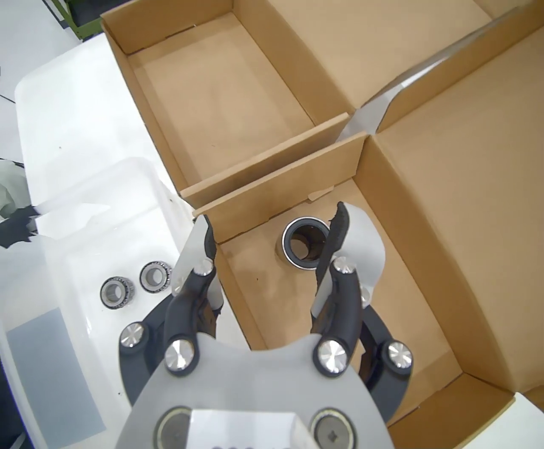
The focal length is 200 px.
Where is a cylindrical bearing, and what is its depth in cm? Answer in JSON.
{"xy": [301, 242], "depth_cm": 25.4}
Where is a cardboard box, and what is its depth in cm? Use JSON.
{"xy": [235, 95], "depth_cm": 29.6}
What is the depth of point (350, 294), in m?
0.072
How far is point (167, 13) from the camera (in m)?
0.288
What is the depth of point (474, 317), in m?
0.178
